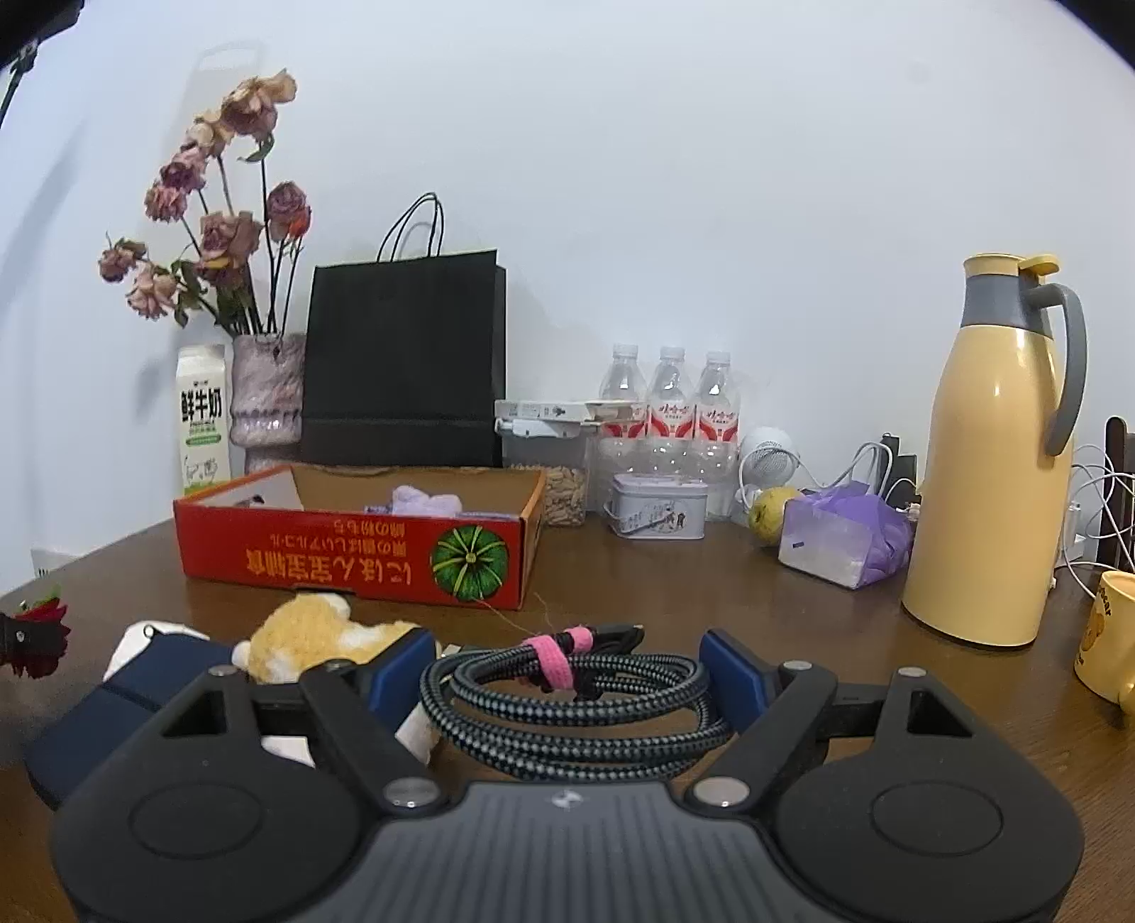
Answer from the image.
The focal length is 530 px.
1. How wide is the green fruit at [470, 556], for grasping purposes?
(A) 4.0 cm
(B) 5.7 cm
B
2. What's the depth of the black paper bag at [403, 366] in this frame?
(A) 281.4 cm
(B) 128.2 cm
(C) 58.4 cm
C
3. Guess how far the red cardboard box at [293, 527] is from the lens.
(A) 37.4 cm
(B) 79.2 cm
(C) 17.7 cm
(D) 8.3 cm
A
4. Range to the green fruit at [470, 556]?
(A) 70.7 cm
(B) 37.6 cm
B
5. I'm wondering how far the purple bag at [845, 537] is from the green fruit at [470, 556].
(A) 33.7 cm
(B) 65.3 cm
A
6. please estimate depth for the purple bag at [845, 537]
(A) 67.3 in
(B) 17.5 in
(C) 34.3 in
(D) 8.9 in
B
